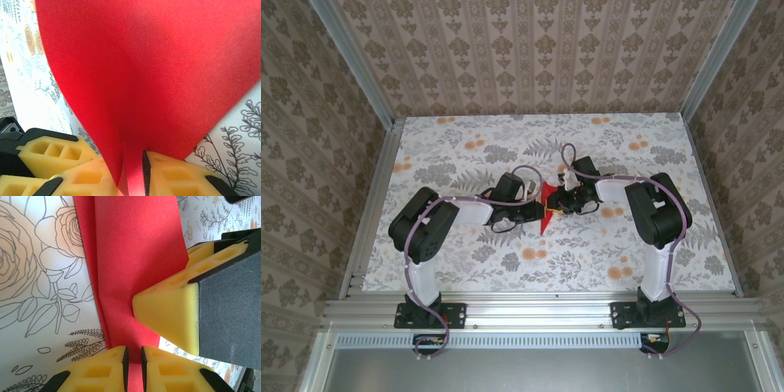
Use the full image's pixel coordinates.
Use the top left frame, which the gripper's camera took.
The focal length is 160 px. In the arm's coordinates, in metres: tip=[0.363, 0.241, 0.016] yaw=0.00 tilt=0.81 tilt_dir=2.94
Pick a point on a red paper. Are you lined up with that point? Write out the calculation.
Red paper: at (155, 69)
Going straight down, the gripper lands at: (135, 157)
Error right in the picture ≈ 0.013 m
Error up in the picture ≈ 0.053 m
Picture right, in the arm's axes = (cos(yaw), sin(yaw)) = (cos(0.00), sin(0.00)) = (1.000, 0.000)
Picture up, in the arm's axes = (-sin(yaw), cos(yaw)) = (0.000, 1.000)
Move = error right * picture right + error up * picture up = 0.013 * (1.000, 0.000) + 0.053 * (0.000, 1.000) = (0.013, 0.053) m
Goal = tip + move = (0.363, 0.241) + (0.013, 0.053) = (0.376, 0.294) m
Distance to move = sqrt(0.013^2 + 0.053^2) = 0.055 m
Lined up (within 0.02 m)? 0.055 >= 0.02, so no
